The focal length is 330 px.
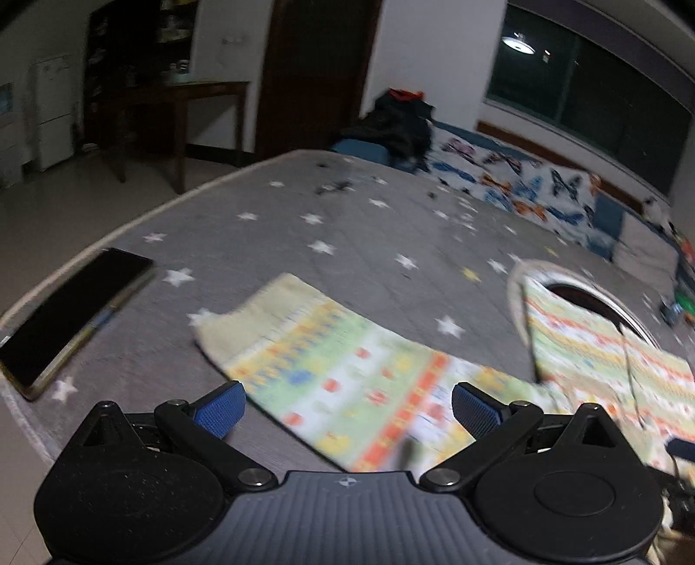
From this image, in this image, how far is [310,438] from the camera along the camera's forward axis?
165 millimetres

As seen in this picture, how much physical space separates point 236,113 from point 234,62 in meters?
0.470

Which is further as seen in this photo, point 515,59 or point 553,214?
point 515,59

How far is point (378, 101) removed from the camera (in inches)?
62.80

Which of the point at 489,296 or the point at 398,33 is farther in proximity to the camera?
the point at 398,33

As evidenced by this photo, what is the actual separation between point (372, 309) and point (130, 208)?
2.168 m

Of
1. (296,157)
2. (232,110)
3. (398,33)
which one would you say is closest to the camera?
(296,157)

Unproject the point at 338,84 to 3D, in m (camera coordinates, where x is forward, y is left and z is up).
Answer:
(1.916, 0.079, 1.587)

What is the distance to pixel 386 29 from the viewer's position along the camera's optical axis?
1.540m

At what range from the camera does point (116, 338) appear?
0.190 metres

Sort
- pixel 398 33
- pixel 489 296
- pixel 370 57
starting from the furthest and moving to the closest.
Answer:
pixel 370 57, pixel 398 33, pixel 489 296

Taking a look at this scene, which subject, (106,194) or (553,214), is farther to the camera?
(106,194)

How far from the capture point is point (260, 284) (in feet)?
0.874

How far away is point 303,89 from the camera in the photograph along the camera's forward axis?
201.7 centimetres

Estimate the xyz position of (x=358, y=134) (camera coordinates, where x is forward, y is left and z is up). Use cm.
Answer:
(139.9, -4.1, 82.6)

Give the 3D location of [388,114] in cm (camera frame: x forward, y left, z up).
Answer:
(145.3, -19.9, 98.6)

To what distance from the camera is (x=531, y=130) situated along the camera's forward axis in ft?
6.418

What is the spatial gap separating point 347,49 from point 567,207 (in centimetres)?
181.0

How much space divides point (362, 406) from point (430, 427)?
0.144 ft

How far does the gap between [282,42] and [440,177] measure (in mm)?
1654

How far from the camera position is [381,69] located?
1729 millimetres

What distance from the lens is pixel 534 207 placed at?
1622 millimetres

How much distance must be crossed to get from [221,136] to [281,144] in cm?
62.1
